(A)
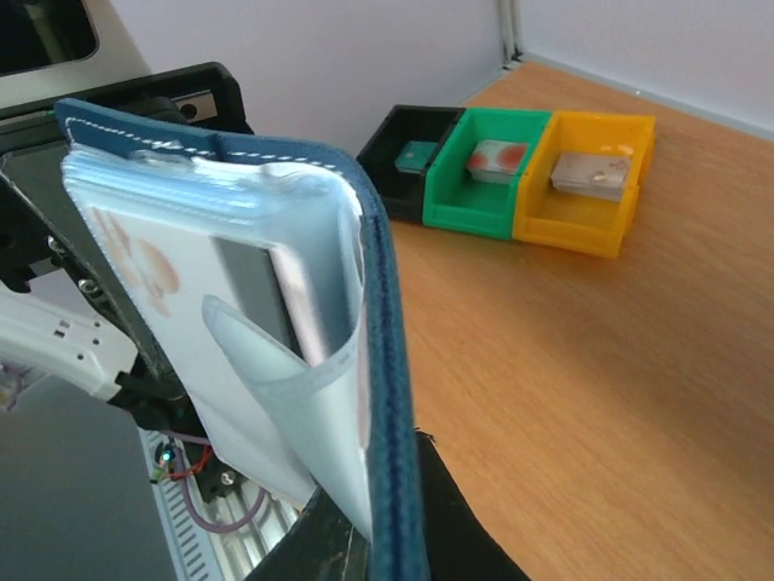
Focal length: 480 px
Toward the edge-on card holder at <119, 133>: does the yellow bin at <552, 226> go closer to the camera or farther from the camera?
Closer
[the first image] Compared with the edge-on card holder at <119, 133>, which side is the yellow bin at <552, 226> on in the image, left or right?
Right
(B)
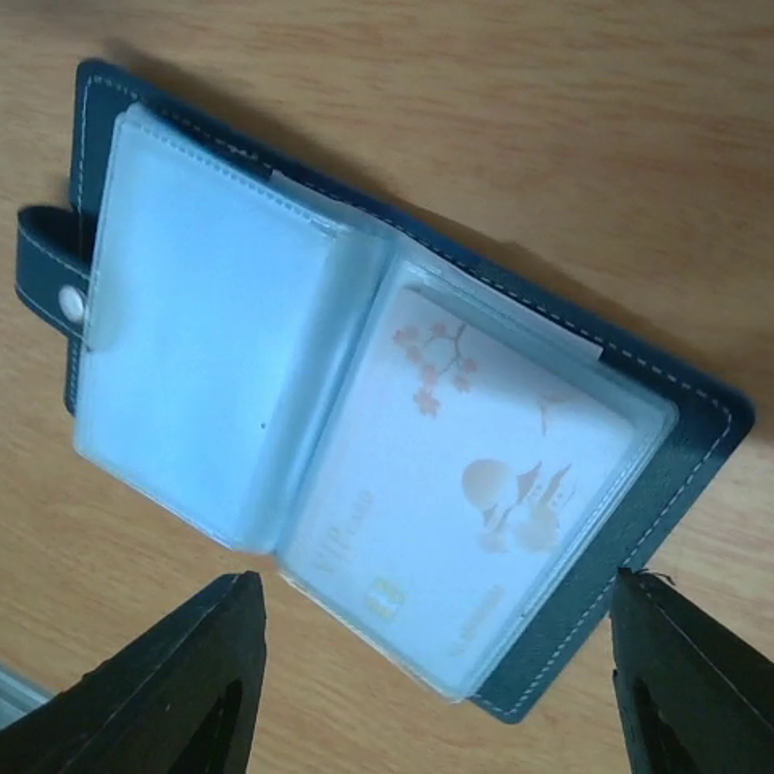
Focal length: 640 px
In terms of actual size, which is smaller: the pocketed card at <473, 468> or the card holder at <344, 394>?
The pocketed card
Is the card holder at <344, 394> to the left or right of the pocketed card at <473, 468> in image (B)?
Left
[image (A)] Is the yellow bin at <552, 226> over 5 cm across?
Yes
